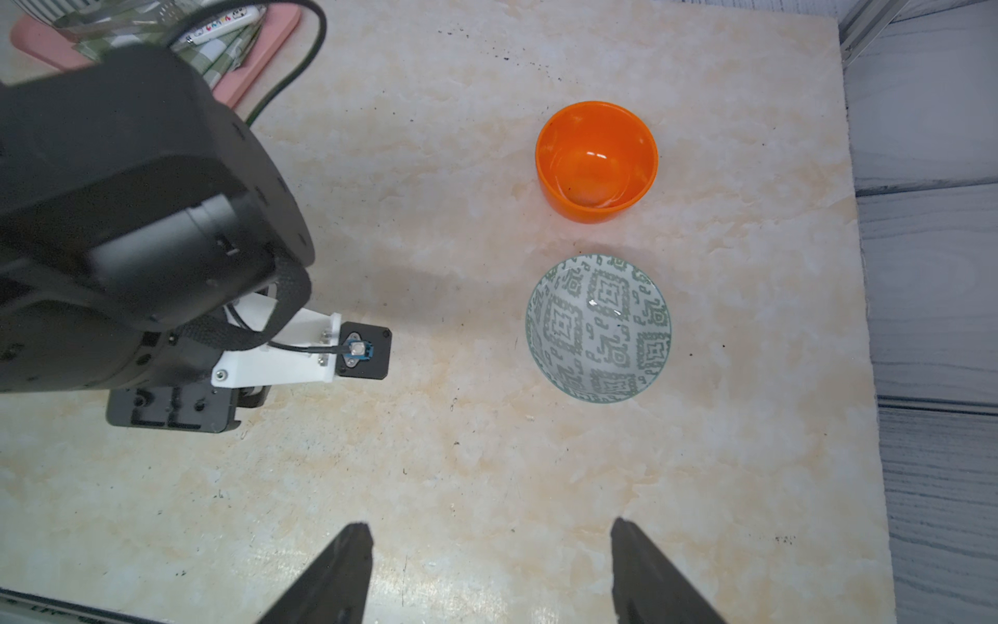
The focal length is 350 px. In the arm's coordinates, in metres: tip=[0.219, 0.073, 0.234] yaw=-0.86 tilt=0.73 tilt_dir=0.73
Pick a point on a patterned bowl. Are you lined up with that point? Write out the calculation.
Patterned bowl: at (598, 313)
Where the gripper would land if lowered vertically: (499, 463)
Gap right in the image ≈ 0.089 m
Gap up in the image ≈ 0.120 m
Image right, in the arm's axes = (cos(yaw), sin(yaw)) = (cos(-0.86), sin(-0.86)) = (0.652, -0.758)
Image up, in the arm's axes = (-sin(yaw), cos(yaw)) = (0.758, 0.652)
Move = gap right × image right + gap up × image up = 0.089 × (0.652, -0.758) + 0.120 × (0.758, 0.652) = (0.149, 0.011) m
Goal = tip + move = (0.219, 0.073) + (0.149, 0.011) = (0.368, 0.084) m
Length of the move = √(0.149² + 0.011²) = 0.149 m
Lined up (within 0.02 m)? 0.149 ≥ 0.02, so no
